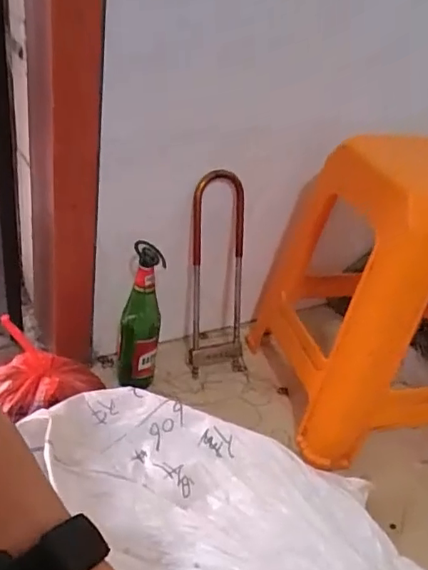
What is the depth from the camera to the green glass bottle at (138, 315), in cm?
100.3
